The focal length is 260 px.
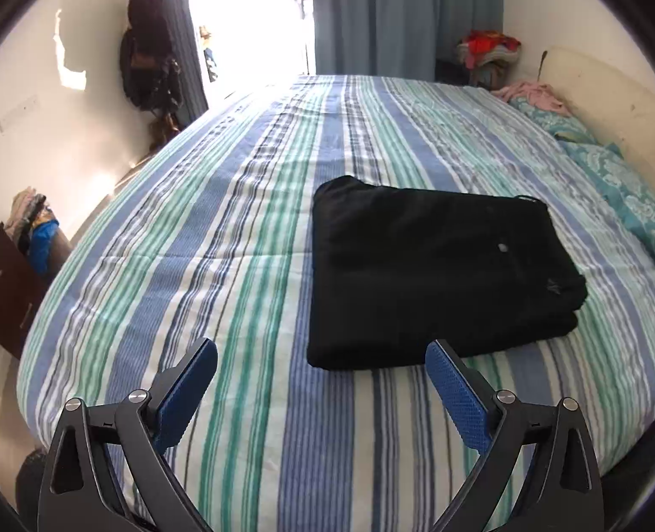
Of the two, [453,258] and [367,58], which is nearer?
[453,258]

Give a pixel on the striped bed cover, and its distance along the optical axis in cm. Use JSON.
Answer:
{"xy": [221, 249], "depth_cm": 33.0}

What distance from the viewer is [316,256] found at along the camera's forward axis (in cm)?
25.9

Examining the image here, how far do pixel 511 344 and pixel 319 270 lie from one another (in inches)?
8.05

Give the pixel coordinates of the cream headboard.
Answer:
(600,83)

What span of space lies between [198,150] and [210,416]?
24.15 inches

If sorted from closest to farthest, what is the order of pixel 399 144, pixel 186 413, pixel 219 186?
pixel 186 413 < pixel 219 186 < pixel 399 144

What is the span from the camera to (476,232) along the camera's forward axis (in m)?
0.26

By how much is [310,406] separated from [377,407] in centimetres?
5.3

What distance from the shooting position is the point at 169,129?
1841mm

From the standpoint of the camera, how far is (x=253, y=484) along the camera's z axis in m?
0.14

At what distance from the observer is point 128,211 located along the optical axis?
40.6cm

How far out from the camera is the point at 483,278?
0.720ft

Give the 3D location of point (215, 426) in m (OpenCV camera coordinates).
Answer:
(-0.091, 0.133, 0.173)

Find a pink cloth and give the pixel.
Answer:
(531,91)

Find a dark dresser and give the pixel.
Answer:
(3,282)

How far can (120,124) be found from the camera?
1.43 m

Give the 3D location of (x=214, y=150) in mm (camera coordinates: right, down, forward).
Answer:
(-273, -280, 552)

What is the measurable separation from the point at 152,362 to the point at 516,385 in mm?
359

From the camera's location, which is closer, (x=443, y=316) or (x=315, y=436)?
(x=315, y=436)

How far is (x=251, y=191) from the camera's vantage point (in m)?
0.41
